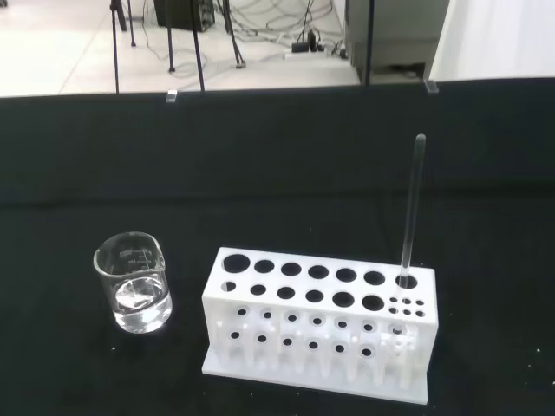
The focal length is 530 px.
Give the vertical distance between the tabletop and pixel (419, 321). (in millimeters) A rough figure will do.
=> Its height is 88 mm.
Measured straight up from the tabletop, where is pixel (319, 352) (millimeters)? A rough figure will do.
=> Its height is 32 mm.
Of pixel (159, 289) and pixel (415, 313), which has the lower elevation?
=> Pixel (159, 289) is lower.
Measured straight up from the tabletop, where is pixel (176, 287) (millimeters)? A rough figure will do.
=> It's 0 mm up.
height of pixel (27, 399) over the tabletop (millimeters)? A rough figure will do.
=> It's 0 mm up.
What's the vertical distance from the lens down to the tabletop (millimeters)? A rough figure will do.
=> The camera is at 493 mm.
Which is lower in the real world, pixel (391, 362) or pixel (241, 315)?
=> It's pixel (391, 362).
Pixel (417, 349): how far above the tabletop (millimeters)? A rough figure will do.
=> It's 51 mm up.
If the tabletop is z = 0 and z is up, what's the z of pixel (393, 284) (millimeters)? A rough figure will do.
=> Its height is 87 mm.
